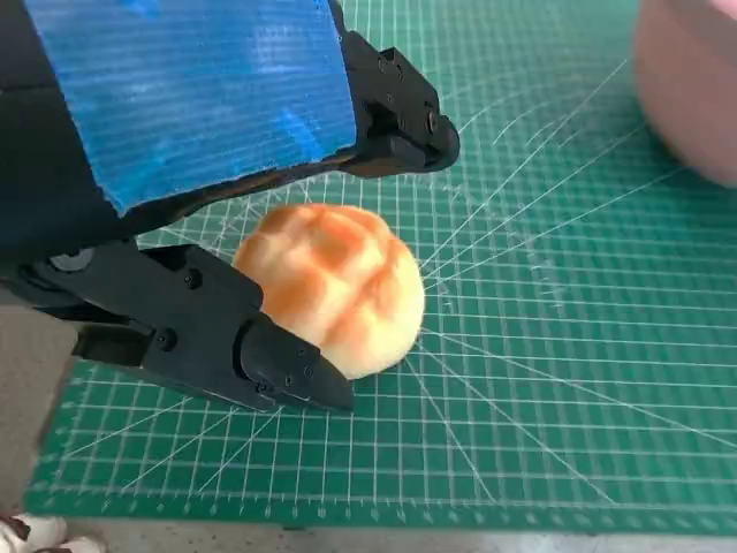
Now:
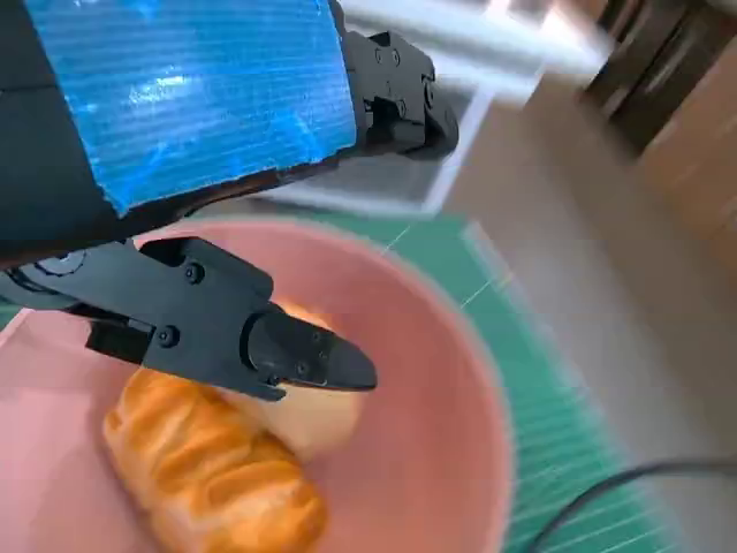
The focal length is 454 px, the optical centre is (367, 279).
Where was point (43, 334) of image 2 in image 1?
out of view
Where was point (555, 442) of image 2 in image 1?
out of view
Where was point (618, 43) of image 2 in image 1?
out of view
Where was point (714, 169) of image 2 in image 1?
out of view
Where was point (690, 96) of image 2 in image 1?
out of view
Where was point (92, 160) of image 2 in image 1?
on the gripper
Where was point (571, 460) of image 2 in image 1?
out of view
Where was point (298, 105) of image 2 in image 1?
moved
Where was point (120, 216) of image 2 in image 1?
on the gripper
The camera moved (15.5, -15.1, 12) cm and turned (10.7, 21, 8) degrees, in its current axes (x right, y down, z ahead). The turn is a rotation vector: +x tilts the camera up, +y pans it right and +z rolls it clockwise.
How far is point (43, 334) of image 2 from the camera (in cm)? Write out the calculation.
Match in image 1: out of view, so can't triangulate
Depth by eye ≈ 16.3 cm
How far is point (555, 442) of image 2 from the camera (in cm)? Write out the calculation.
Match in image 1: out of view, so can't triangulate
Depth by eye ≈ 29.7 cm
